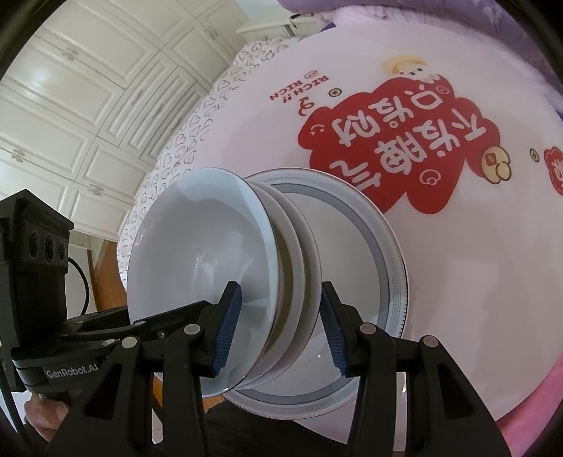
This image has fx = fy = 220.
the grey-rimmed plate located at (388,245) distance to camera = 12.5cm
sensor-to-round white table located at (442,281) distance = 13.1cm
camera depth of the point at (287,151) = 23.1cm
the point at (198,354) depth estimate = 6.5cm
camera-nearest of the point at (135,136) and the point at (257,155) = The point at (257,155)
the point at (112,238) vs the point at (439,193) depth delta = 137.8cm
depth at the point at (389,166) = 17.5cm
